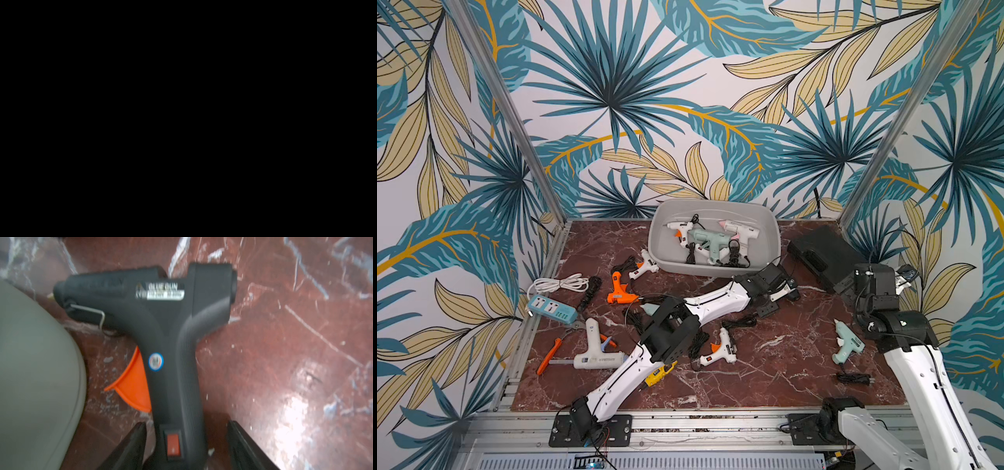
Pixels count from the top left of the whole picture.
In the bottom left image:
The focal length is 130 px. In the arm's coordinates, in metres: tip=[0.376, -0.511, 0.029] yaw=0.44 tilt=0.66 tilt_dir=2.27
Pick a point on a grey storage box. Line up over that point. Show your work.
Grey storage box: at (36, 378)
Where the gripper would land: (186, 426)
Gap right in the image ≈ -0.082 m
Gap up in the image ≈ 0.033 m
Image right, in the arm's axes = (cos(yaw), sin(yaw)) = (cos(0.44), sin(0.44)) = (0.905, 0.426)
Image up, in the arm's axes = (-sin(yaw), cos(yaw)) = (-0.426, 0.905)
Move = gap right · image right + gap up · image up = -0.082 · (0.905, 0.426) + 0.033 · (-0.426, 0.905) = (-0.088, -0.005) m
New position = tip + move = (0.376, -0.511) + (-0.088, -0.005) = (0.288, -0.516) m
Length of the move = √((-0.088)² + (-0.005)²) = 0.088 m
Lined up to begin with (within 0.02 m)? 0.088 ≥ 0.02, so no
